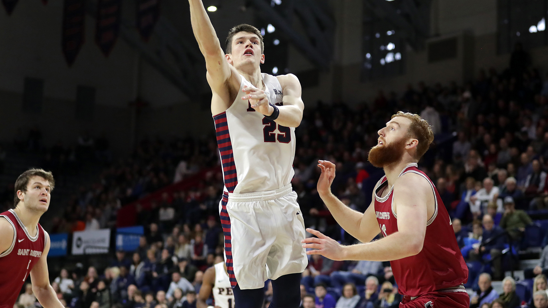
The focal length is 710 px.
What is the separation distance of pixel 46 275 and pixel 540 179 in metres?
10.2

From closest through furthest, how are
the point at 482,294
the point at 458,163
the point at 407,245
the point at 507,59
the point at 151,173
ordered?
the point at 407,245 → the point at 482,294 → the point at 458,163 → the point at 507,59 → the point at 151,173

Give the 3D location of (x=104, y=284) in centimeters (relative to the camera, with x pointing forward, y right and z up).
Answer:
(1546, -372, -286)

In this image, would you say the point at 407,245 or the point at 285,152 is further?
the point at 285,152

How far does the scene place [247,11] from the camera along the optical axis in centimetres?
2570

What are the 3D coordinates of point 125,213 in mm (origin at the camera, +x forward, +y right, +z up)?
(22433, -4706, -1894)

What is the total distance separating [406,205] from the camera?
156 inches

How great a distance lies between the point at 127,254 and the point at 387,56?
1042cm

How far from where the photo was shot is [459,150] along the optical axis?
53.9ft

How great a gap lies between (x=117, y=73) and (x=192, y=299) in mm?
18508

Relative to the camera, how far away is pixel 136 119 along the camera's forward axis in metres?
30.3

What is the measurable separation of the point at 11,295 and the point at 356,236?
103 inches

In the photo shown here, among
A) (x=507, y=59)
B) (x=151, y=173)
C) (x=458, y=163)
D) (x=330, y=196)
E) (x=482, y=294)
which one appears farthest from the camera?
(x=151, y=173)

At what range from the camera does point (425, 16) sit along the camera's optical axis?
21.6 m

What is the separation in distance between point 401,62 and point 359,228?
1816cm

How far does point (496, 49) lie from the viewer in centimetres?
2008

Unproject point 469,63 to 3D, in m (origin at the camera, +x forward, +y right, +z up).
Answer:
(20.53, 5.57, 2.59)

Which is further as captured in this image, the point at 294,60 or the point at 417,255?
the point at 294,60

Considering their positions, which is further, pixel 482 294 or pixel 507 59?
pixel 507 59

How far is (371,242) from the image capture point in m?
3.88

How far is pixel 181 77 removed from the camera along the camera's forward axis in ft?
92.7

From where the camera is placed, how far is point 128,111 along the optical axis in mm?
30321

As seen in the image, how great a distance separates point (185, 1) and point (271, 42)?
15.0ft
